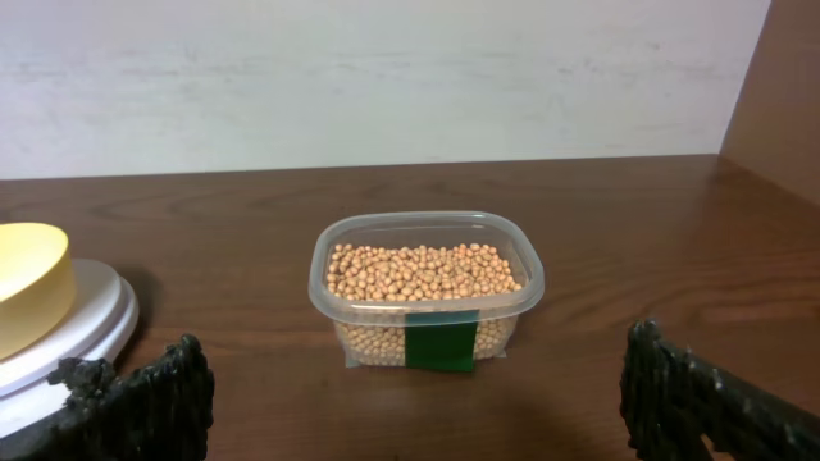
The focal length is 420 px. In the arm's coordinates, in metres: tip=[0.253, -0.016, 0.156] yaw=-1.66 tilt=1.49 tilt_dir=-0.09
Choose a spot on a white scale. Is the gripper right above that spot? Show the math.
White scale: pixel (90, 337)
Going straight down, the gripper lands: below the image
Error right in the image: about -0.218 m
Error up in the image: about 0.141 m
Image right, in the arm's axes = (cos(yaw), sin(yaw)) = (cos(-1.66), sin(-1.66)) = (-0.089, -0.996)
Image up, in the arm's axes = (-sin(yaw), cos(yaw)) = (0.996, -0.089)
Move = error right * image right + error up * image up = -0.218 * (-0.089, -0.996) + 0.141 * (0.996, -0.089) = (0.160, 0.205) m
New position = tip + move = (0.253, -0.016) + (0.160, 0.205) = (0.413, 0.189) m
Length of the move = sqrt(0.160^2 + 0.205^2) = 0.260 m
Lined up (within 0.02 m)? 0.260 >= 0.02, so no
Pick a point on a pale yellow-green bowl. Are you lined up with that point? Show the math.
Pale yellow-green bowl: pixel (39, 288)
Going straight down, the gripper lands: below the image
Error right in the image: about -0.232 m
Error up in the image: about 0.138 m
Image right, in the arm's axes = (cos(yaw), sin(yaw)) = (cos(-1.66), sin(-1.66)) = (-0.089, -0.996)
Image up, in the arm's axes = (-sin(yaw), cos(yaw)) = (0.996, -0.089)
Move = error right * image right + error up * image up = -0.232 * (-0.089, -0.996) + 0.138 * (0.996, -0.089) = (0.158, 0.219) m
New position = tip + move = (0.253, -0.016) + (0.158, 0.219) = (0.411, 0.203) m
Length of the move = sqrt(0.158^2 + 0.219^2) = 0.270 m
Lined up (within 0.02 m)? 0.270 >= 0.02, so no
